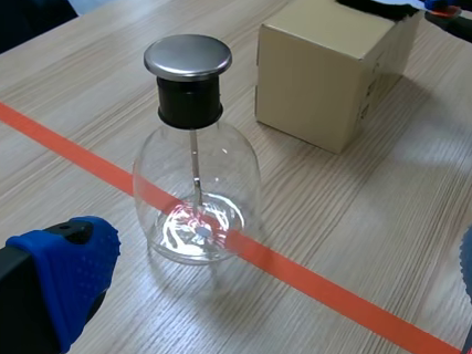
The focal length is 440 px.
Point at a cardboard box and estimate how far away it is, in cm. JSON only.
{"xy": [333, 59], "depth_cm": 35.5}
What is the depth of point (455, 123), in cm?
45.6
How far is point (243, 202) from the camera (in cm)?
31.1
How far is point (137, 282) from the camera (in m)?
0.324
